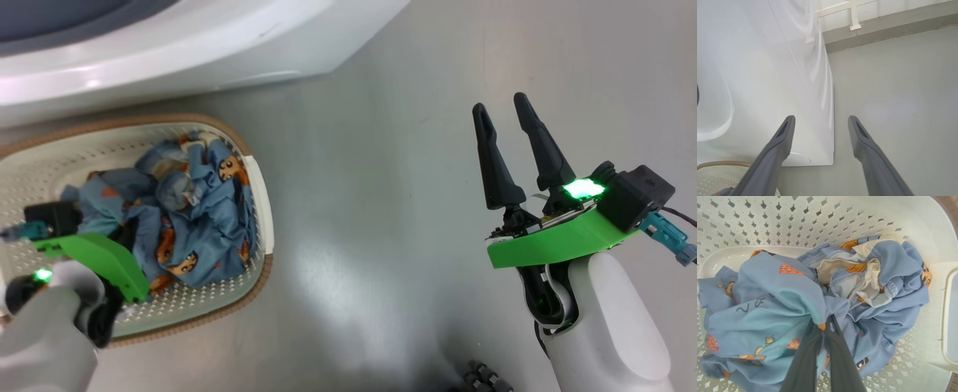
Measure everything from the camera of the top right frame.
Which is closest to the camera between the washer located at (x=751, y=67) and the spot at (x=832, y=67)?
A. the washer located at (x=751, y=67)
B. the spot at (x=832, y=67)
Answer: A.
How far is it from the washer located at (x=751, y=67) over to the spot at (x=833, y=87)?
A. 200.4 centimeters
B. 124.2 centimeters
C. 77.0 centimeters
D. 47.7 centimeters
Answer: D.
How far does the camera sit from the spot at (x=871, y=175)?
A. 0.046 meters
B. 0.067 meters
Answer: B.
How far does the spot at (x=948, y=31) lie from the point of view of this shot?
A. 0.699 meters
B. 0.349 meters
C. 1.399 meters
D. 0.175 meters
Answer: A.
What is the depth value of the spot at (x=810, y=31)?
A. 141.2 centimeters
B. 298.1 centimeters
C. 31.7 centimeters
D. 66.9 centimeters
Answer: C.
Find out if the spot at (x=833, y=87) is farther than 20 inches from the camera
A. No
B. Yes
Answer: B.
